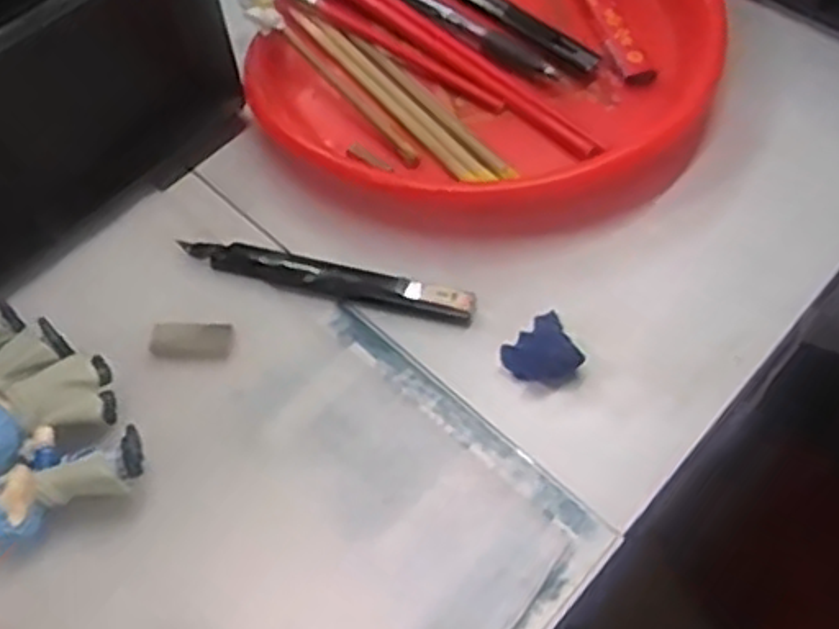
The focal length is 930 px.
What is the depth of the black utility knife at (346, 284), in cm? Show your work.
Edge pixels: (182, 248), (474, 312)
Physical size across the line of sight ≈ 13.7 cm
Size in pixels = √((474 - 182)² + (312 - 248)²) = 299 px
Distance from the camera = focal length · physical size / size in pixels = 930 · 13.7 / 299 = 42.6 cm
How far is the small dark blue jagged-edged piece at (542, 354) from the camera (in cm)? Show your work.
Edge pixels: (511, 376), (570, 336)
Physical size across the line of sight ≈ 3.1 cm
Size in pixels = √((570 - 511)² + (376 - 336)²) = 71 px
Distance from the camera = focal length · physical size / size in pixels = 930 · 3.1 / 71 = 40.6 cm
